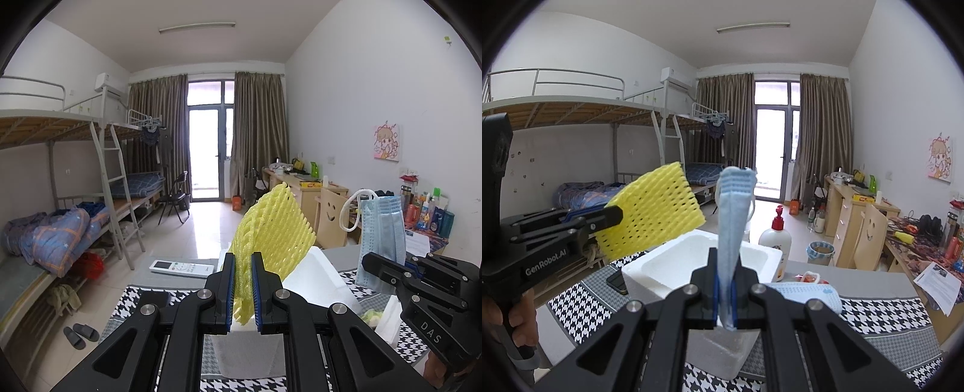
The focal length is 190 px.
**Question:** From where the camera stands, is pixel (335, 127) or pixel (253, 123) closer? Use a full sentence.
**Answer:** In this photo, of pixel (335, 127) and pixel (253, 123), the one closer to the camera is pixel (335, 127).

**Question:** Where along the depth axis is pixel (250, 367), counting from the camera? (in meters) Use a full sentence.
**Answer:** The range from the camera to pixel (250, 367) is 0.19 m.

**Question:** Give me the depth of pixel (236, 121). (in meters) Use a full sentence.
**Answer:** The range from the camera to pixel (236, 121) is 3.34 m.

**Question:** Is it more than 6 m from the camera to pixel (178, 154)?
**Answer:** Nope.

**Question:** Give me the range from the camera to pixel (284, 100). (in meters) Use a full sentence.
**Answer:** The picture puts pixel (284, 100) at a depth of 3.30 m.

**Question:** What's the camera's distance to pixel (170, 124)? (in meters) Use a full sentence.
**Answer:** From where the picture was taken, pixel (170, 124) is about 3.19 m away.

